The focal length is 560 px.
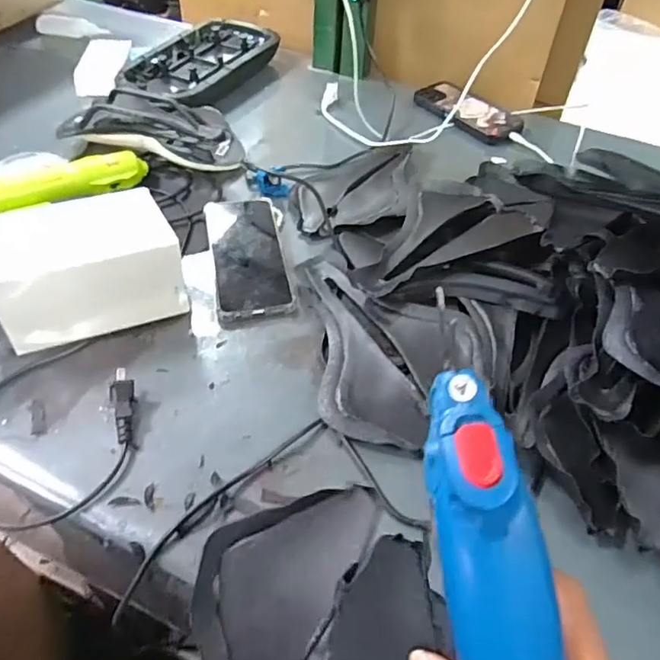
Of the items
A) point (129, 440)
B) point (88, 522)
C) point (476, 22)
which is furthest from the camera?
point (476, 22)

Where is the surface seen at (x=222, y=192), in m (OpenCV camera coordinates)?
(-0.134, -0.172, 0.695)

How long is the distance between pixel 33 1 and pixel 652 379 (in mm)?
1146

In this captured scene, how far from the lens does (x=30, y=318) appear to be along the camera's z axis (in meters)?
0.49

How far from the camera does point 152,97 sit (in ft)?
2.36

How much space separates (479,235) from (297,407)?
0.863 ft

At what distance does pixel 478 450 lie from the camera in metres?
0.21

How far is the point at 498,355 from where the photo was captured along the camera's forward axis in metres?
0.51

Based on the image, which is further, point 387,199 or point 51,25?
point 51,25

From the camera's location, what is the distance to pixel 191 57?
88.1 cm

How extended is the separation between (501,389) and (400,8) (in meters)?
0.67

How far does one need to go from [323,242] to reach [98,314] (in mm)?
258

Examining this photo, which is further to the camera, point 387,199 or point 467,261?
point 387,199

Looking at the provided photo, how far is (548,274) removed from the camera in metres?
0.56

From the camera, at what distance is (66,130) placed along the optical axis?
2.311ft

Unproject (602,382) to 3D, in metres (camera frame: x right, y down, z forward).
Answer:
(0.208, 0.039, 0.431)

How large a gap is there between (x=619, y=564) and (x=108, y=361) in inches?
17.76

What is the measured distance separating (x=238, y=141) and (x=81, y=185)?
215mm

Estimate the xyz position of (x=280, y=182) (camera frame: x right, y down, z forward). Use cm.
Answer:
(-6.3, -18.5, 69.6)

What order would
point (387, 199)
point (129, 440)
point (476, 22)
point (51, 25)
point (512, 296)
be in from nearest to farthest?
point (129, 440), point (512, 296), point (387, 199), point (476, 22), point (51, 25)

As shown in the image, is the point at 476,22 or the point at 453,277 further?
the point at 476,22

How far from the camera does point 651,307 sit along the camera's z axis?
0.45 m

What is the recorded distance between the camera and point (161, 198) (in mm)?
669
